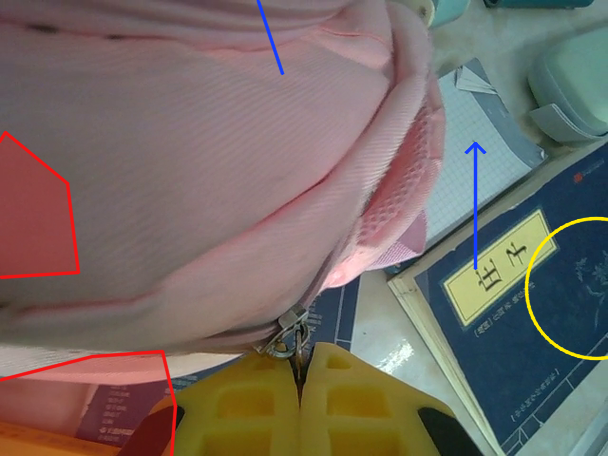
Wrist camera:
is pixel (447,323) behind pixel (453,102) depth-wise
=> No
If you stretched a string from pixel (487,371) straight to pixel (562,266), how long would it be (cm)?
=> 9.2 cm
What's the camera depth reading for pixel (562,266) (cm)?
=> 25.1 cm
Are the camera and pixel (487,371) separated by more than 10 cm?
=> Yes
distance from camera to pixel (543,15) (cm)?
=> 32.7 cm
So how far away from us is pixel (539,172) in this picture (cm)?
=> 28.4 cm
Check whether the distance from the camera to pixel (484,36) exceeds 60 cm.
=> No
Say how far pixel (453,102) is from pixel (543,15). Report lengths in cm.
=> 14.5 cm
